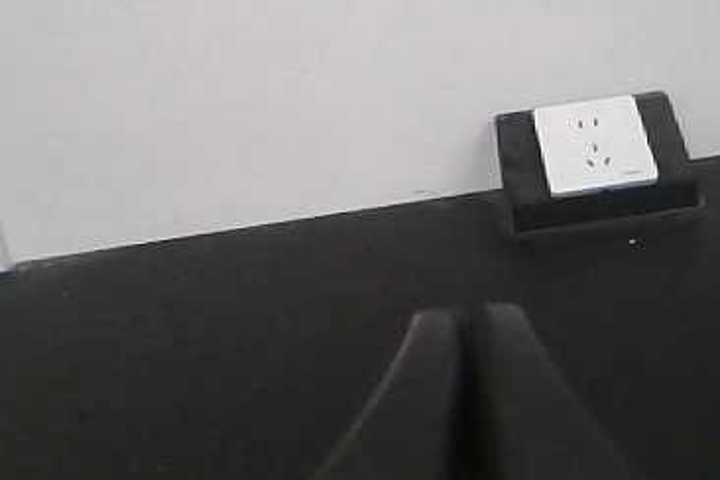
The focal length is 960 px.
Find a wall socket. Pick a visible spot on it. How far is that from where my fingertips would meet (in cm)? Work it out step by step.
Where the fingertips would meet: pixel (475, 367), depth: about 12.0 cm
Wall socket: pixel (595, 144), depth: about 76.9 cm
Ahead = object depth - fingertip depth = 76.9 - 12.0 = 64.9 cm
Right of the fingertips: about 9.7 cm
Down from the fingertips: about -1.6 cm
Straight-line distance = sqrt(ahead^2 + right^2 + down^2) = sqrt(64.9^2 + 9.7^2 + (-1.6)^2) = 65.6 cm
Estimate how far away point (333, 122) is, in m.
0.799
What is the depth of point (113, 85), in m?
0.767
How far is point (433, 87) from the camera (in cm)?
79.6
